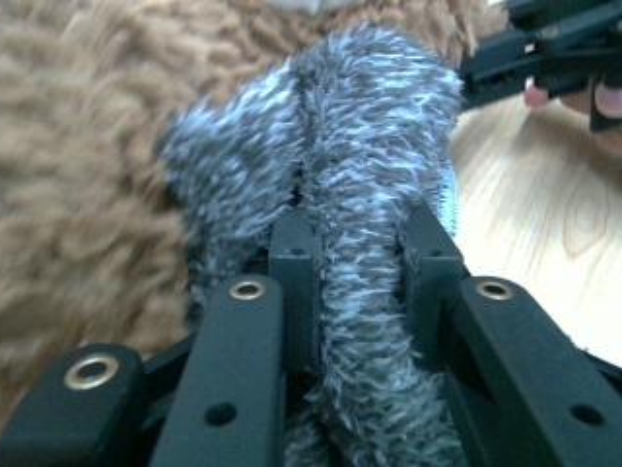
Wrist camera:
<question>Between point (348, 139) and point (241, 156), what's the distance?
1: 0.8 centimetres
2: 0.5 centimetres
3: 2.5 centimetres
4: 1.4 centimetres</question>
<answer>3</answer>
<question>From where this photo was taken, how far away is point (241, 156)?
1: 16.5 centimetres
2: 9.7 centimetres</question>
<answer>2</answer>
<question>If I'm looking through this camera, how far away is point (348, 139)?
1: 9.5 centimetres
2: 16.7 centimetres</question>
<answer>1</answer>
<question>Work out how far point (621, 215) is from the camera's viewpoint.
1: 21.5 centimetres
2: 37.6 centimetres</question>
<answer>1</answer>
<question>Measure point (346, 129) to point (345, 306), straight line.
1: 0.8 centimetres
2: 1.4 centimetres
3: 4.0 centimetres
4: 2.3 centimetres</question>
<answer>3</answer>
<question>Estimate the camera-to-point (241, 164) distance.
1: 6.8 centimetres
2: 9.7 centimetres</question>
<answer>2</answer>
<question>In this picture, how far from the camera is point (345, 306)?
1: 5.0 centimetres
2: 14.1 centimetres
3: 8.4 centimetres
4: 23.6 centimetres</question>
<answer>3</answer>
